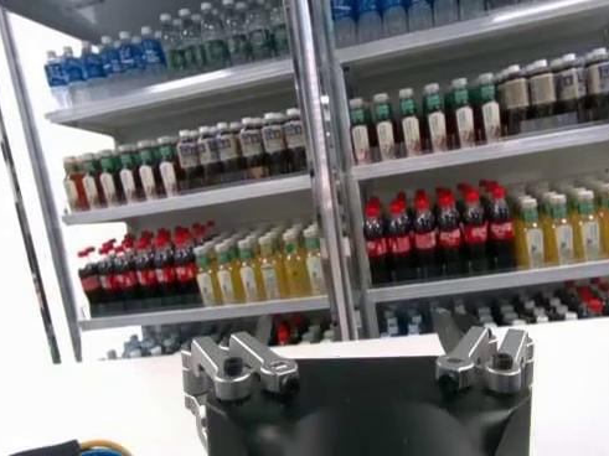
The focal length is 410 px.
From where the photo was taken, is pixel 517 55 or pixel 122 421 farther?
pixel 517 55

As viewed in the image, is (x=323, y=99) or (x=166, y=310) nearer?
(x=323, y=99)

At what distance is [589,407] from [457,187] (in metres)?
1.02

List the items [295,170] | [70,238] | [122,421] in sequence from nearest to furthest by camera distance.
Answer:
[122,421]
[295,170]
[70,238]

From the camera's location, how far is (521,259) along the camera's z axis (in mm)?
1087

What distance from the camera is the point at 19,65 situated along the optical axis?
7.033ft

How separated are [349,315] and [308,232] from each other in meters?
0.28

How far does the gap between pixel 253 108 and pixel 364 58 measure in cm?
50.4

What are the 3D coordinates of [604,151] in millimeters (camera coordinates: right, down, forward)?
(1004, -256, 1280)

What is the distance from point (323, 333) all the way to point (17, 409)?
85.0cm

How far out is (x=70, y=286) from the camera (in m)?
2.24

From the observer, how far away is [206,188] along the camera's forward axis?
52.47 inches

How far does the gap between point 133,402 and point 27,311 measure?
2170 millimetres

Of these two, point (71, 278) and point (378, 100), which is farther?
point (71, 278)

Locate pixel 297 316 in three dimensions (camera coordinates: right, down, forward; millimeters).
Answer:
(-22, 304, 1418)

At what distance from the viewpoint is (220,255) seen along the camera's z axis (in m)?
1.31

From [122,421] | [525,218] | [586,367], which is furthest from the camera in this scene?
[525,218]

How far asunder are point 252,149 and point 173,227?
23.11 inches

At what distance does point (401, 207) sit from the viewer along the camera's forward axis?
1166mm

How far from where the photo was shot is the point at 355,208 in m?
1.22

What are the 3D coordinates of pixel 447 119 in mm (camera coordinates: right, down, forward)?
(411, -312, 1150)

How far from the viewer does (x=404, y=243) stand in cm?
115.9

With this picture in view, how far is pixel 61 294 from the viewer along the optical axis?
7.371ft
